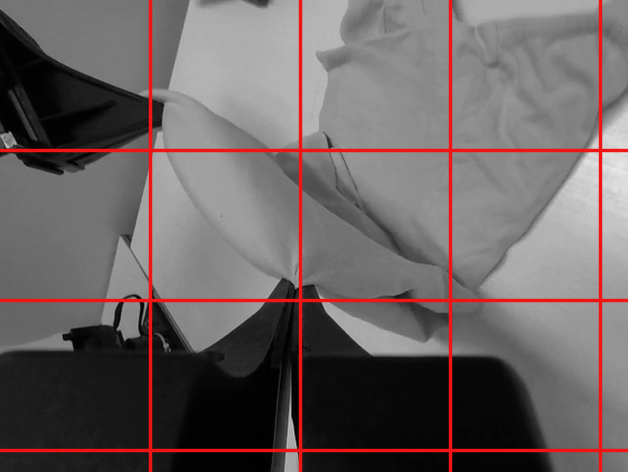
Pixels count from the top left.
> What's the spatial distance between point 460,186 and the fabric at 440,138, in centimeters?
Straight-line distance, point 460,186 to the fabric at 440,138: 4.2 centimeters.
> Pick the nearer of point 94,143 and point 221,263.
Between point 221,263 and point 94,143, the nearer to the camera turns out to be point 94,143.
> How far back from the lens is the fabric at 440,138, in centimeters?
The distance between the lens and the fabric at 440,138 is 29.9 centimeters.
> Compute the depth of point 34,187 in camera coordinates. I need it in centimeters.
As far as I can tell, point 34,187 is 65.6 centimeters from the camera.
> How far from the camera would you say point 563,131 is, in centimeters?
Looking through the camera, point 563,131 is about 23.7 centimeters away.
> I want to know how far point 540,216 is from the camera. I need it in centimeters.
The distance between the camera and point 540,216 comes out to 25.5 centimeters.
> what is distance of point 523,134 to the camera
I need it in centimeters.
Point 523,134 has a depth from the camera of 25.5 centimeters.
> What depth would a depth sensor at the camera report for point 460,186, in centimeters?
The distance from the camera to point 460,186 is 28.7 centimeters.
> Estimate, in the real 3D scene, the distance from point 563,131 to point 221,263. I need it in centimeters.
The distance from point 563,131 to point 221,263 is 41.8 centimeters.
